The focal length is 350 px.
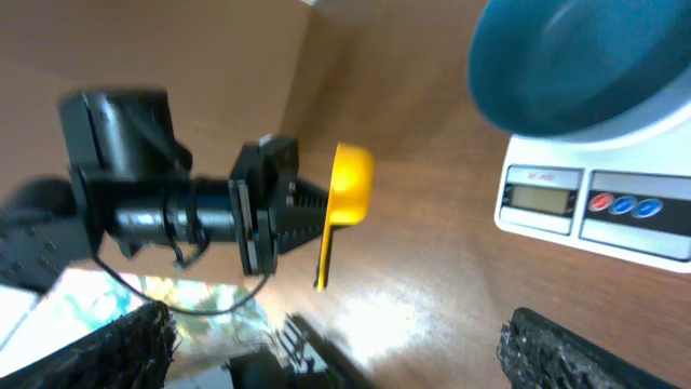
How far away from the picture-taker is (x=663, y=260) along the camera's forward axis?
235 millimetres

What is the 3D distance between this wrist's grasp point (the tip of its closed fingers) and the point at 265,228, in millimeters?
188

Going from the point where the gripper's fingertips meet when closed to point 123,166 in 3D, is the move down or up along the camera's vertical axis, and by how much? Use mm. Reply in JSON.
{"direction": "up", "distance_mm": 55}

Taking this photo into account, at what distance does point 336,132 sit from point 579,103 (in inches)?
18.26

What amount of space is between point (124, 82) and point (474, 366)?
860 mm

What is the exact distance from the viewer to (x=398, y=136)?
52.9 centimetres

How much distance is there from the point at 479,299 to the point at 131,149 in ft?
1.124

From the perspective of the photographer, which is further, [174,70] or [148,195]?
[174,70]

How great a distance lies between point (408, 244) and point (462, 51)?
0.262 metres

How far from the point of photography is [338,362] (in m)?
0.535

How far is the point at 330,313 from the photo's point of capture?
0.579 m

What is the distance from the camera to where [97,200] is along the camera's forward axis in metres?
0.267

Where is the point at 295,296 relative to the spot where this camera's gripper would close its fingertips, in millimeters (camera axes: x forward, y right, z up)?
(599, -93, -169)

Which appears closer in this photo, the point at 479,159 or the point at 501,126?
the point at 501,126

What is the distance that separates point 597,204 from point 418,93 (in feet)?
0.983

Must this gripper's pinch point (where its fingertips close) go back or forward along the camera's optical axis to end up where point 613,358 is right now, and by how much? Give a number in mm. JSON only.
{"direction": "back", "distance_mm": 29}

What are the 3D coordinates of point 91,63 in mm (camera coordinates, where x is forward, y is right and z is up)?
(739, -535, 278)

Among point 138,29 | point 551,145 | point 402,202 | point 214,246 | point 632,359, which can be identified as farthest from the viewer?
point 214,246

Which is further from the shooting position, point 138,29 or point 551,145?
point 138,29

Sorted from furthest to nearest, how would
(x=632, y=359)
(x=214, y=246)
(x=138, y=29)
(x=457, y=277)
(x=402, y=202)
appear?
(x=214, y=246) → (x=138, y=29) → (x=402, y=202) → (x=457, y=277) → (x=632, y=359)

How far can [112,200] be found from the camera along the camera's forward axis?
27.2 centimetres

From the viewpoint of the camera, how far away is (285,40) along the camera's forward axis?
37.22 inches

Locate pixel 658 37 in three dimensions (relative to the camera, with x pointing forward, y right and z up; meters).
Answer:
(0.245, 0.222, 0.110)

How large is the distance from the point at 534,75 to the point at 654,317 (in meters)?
0.209

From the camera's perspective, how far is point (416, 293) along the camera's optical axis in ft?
1.422

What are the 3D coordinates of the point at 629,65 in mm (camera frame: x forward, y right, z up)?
(257, 213, 95)

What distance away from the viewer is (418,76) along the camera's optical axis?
520 mm
